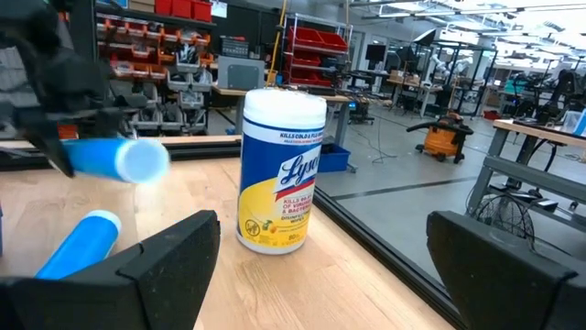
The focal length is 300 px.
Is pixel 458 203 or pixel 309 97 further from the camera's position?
pixel 458 203

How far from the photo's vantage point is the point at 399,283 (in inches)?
15.09

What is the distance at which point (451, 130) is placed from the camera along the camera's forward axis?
3.600m

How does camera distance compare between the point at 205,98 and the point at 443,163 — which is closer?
the point at 205,98

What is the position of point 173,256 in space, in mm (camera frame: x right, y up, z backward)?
(-29, -22, -71)

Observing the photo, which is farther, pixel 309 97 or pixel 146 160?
pixel 309 97

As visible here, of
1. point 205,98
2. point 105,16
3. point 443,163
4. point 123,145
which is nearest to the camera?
point 123,145

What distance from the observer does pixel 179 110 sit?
84.28 inches

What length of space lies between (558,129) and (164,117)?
2.666 metres

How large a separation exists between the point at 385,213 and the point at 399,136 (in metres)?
2.647

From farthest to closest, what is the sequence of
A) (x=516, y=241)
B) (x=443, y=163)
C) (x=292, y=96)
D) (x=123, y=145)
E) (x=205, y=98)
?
(x=443, y=163)
(x=205, y=98)
(x=292, y=96)
(x=123, y=145)
(x=516, y=241)

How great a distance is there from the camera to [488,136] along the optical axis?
4816mm

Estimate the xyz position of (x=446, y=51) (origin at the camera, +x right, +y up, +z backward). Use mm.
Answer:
(2722, 2048, -5233)

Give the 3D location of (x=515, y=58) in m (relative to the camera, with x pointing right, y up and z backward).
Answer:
(3.843, 1.880, -5.068)

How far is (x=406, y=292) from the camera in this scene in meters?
0.369

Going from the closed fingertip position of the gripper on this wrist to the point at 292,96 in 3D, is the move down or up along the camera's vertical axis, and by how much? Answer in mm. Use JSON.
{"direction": "up", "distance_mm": 103}

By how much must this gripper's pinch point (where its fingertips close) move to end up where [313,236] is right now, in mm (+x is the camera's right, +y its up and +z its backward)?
(19, -92, -350)

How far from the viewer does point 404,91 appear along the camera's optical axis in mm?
5498

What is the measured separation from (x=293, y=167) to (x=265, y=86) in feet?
7.054

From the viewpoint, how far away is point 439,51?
523.2 cm

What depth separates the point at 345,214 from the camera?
0.510m

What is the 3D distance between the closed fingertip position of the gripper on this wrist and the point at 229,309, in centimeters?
25.7

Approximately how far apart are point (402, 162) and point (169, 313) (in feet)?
11.998

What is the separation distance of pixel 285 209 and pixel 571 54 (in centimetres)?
666.3

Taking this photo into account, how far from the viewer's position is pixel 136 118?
201.1 centimetres

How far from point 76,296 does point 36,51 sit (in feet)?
1.371

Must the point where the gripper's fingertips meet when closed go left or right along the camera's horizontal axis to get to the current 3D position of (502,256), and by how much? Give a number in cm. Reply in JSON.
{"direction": "right", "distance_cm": 3.9}
